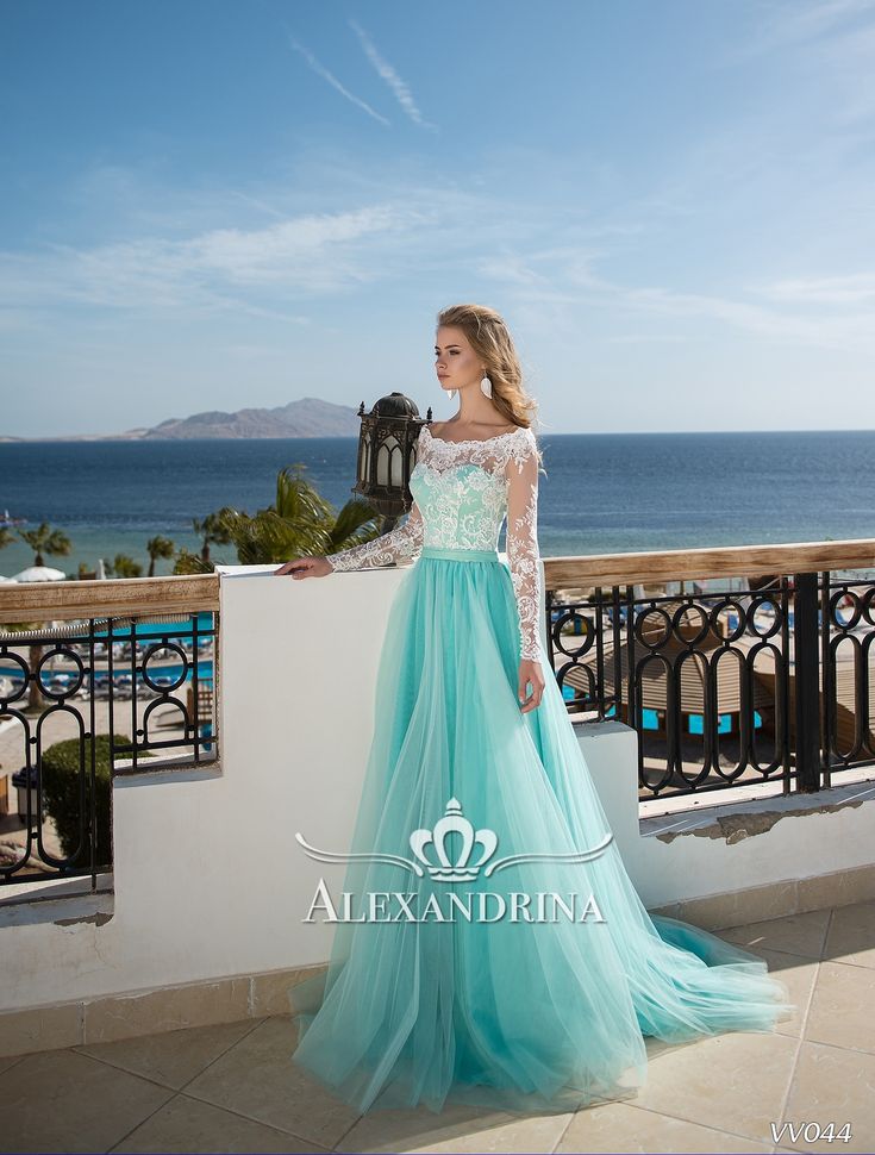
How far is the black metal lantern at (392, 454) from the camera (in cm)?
260.7
